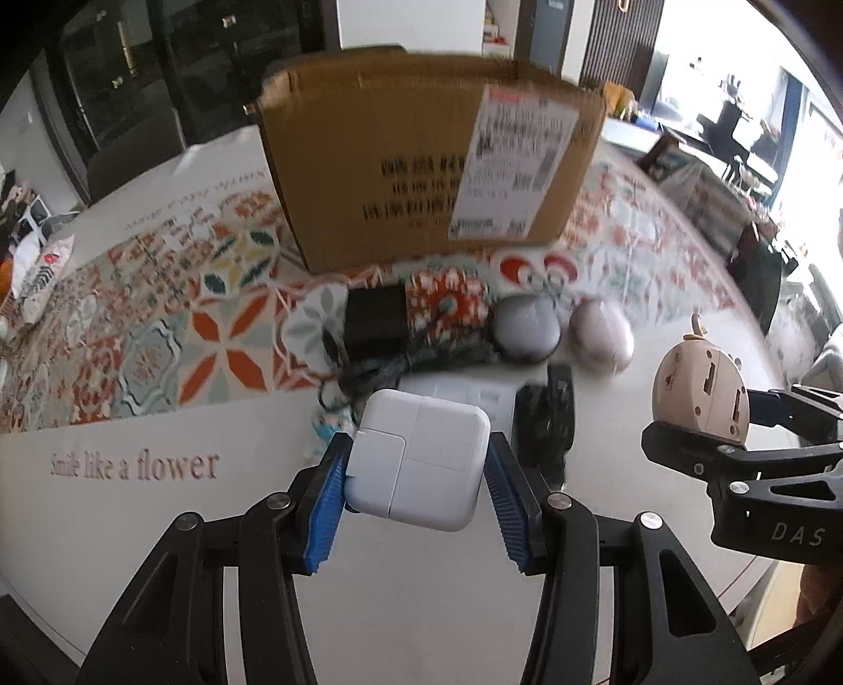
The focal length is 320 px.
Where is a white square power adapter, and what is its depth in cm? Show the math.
Position in the image: (418, 458)
Edges: (353, 446), (481, 474)
Apparent size = √((481 - 353)² + (474 - 446)²) = 131 px
True size ≈ 4.3 cm
Distance from the camera = focal length · true size / apparent size = 320 · 4.3 / 131 = 10.5 cm
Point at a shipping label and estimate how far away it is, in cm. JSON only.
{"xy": [519, 163], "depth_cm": 18.8}
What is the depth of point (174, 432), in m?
0.192
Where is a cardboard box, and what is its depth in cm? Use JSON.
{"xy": [421, 157], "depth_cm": 17.5}
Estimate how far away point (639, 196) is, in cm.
34.8
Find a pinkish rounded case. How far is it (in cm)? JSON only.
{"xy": [601, 337], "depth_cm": 20.1}
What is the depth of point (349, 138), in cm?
15.4
